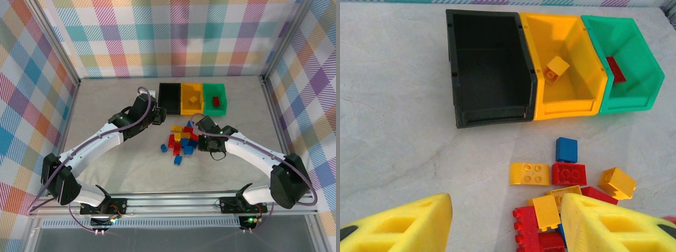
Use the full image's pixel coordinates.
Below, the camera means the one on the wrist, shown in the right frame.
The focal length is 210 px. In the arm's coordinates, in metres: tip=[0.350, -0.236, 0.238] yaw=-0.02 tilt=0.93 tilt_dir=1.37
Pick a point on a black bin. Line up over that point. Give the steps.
Black bin: pixel (492, 113)
Where the gripper would land: (471, 219)
Gap right in the picture: about 0.020 m
Gap up in the picture: about 0.146 m
Picture right, in the arm's axes = (cos(yaw), sin(yaw)) = (cos(-0.02), sin(-0.02)) = (1.000, -0.020)
Picture up, in the arm's axes = (-sin(yaw), cos(yaw)) = (0.020, 1.000)
Move = gap right * picture right + gap up * picture up = 0.020 * (1.000, -0.020) + 0.146 * (0.020, 1.000) = (0.023, 0.146) m
New position = tip + move = (0.350, -0.236) + (0.023, 0.146) = (0.373, -0.090) m
Length of the move = sqrt(0.023^2 + 0.146^2) = 0.148 m
Lined up to begin with (within 0.02 m)? 0.148 >= 0.02, so no
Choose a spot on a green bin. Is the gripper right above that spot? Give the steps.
Green bin: pixel (626, 103)
Where the gripper would land: (471, 219)
Gap right in the picture: about 0.262 m
Gap up in the picture: about 0.188 m
Picture right, in the arm's axes = (cos(yaw), sin(yaw)) = (cos(-0.02), sin(-0.02)) = (1.000, -0.020)
Picture up, in the arm's axes = (-sin(yaw), cos(yaw)) = (0.020, 1.000)
Move = gap right * picture right + gap up * picture up = 0.262 * (1.000, -0.020) + 0.188 * (0.020, 1.000) = (0.266, 0.183) m
New position = tip + move = (0.350, -0.236) + (0.266, 0.183) = (0.616, -0.053) m
Length of the move = sqrt(0.266^2 + 0.183^2) = 0.323 m
Lined up (within 0.02 m)? 0.323 >= 0.02, so no
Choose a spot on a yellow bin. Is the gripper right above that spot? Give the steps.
Yellow bin: pixel (565, 107)
Where the gripper would land: (471, 219)
Gap right in the picture: about 0.141 m
Gap up in the picture: about 0.166 m
Picture right, in the arm's axes = (cos(yaw), sin(yaw)) = (cos(-0.02), sin(-0.02)) = (1.000, -0.020)
Picture up, in the arm's axes = (-sin(yaw), cos(yaw)) = (0.020, 1.000)
Move = gap right * picture right + gap up * picture up = 0.141 * (1.000, -0.020) + 0.166 * (0.020, 1.000) = (0.144, 0.163) m
New position = tip + move = (0.350, -0.236) + (0.144, 0.163) = (0.494, -0.073) m
Length of the move = sqrt(0.144^2 + 0.163^2) = 0.217 m
Lined up (within 0.02 m)? 0.217 >= 0.02, so no
